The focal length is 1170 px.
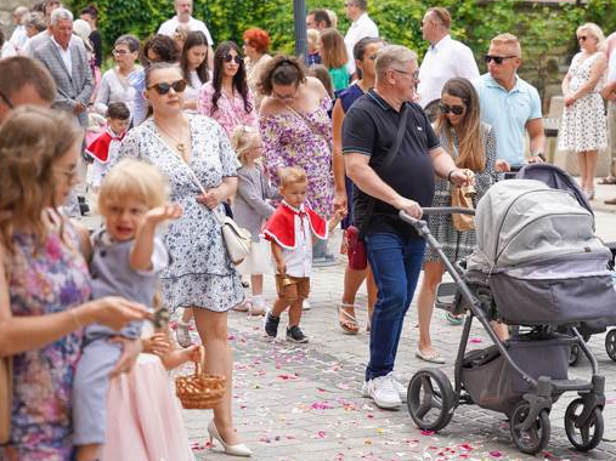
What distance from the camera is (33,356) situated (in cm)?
329

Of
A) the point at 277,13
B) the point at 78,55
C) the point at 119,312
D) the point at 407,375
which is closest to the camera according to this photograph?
the point at 119,312

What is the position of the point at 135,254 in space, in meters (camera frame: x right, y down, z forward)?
(-0.53, 0.07, 3.60)

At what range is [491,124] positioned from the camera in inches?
334

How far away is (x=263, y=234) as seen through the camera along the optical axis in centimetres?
839

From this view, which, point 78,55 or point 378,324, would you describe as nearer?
point 378,324

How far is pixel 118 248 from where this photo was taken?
366cm

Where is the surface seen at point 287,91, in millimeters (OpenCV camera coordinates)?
(-153, -1035, 8714)

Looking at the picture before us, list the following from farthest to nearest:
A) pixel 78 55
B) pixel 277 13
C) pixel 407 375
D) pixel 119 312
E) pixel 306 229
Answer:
pixel 277 13 → pixel 78 55 → pixel 306 229 → pixel 407 375 → pixel 119 312

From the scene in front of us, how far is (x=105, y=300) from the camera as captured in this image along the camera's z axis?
10.4 feet

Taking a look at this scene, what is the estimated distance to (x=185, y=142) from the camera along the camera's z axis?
561 cm

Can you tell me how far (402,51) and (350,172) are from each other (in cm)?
74

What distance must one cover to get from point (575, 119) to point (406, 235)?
8.08m

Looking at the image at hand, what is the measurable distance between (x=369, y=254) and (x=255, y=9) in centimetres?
1626

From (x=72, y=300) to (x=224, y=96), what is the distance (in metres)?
6.32

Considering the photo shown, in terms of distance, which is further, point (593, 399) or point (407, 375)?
point (407, 375)

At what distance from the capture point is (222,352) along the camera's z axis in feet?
18.3

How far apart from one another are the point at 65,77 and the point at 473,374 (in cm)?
713

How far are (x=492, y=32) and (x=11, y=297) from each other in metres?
19.4

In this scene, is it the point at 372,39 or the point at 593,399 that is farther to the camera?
the point at 372,39

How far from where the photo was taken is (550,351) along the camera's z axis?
5.89 metres

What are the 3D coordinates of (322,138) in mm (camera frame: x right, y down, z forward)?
(113, -708, 9039)

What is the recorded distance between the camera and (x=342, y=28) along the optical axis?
1938cm
